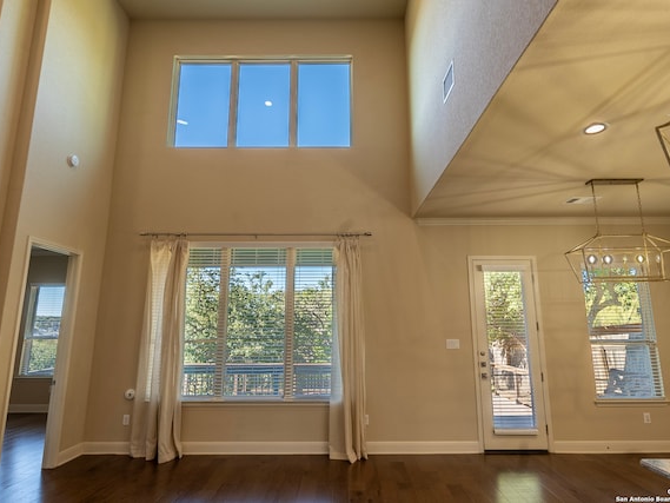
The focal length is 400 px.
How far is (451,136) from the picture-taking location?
3.17 m

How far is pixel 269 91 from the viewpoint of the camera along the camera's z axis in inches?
218

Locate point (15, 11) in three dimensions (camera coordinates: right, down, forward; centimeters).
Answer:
(-290, -218, 365)

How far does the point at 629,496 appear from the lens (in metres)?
3.30

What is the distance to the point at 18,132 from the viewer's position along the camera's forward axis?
3689mm

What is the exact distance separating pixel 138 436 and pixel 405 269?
3583 millimetres

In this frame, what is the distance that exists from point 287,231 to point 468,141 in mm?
2651

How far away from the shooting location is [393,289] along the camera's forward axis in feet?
15.7

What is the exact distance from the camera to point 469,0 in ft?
8.95

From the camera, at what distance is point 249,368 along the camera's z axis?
4.73 meters

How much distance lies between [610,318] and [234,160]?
5.04 m

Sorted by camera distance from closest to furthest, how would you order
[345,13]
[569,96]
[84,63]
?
[569,96], [84,63], [345,13]

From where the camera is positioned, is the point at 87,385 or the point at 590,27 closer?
the point at 590,27

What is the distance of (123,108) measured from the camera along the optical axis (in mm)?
5325

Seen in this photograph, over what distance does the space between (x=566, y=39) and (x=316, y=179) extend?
3.54 meters

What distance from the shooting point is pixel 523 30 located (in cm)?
188

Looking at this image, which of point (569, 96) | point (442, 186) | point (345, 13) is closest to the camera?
point (569, 96)

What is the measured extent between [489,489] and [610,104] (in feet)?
10.6

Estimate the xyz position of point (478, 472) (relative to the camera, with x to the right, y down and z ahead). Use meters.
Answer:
(1.42, 2.18, 3.89)

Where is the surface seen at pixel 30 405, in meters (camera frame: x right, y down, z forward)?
(-5.14, 2.60, 6.76)

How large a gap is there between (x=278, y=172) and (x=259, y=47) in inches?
74.7

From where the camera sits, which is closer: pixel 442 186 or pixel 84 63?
pixel 442 186
